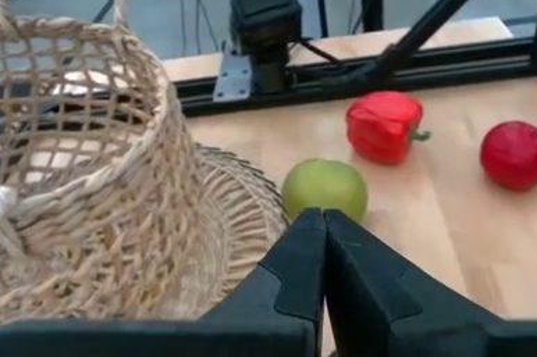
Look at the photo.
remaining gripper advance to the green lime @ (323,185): 27.4 cm
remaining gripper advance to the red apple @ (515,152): 30.6 cm
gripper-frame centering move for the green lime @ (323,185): Right by 2.6 cm and down by 10.6 cm
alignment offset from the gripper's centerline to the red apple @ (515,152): Right by 21.0 cm and down by 8.5 cm
